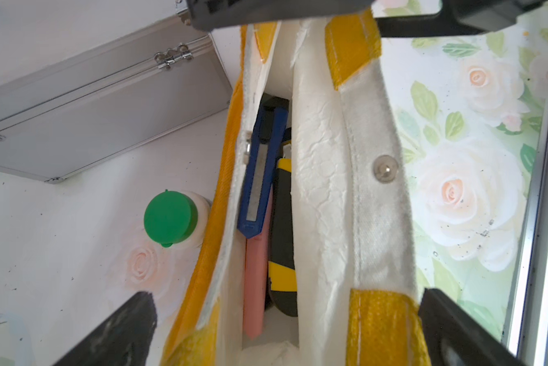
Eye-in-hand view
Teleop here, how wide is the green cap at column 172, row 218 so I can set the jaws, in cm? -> Approximately 4.2 centimeters
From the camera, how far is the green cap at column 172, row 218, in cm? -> Approximately 22.7 centimeters
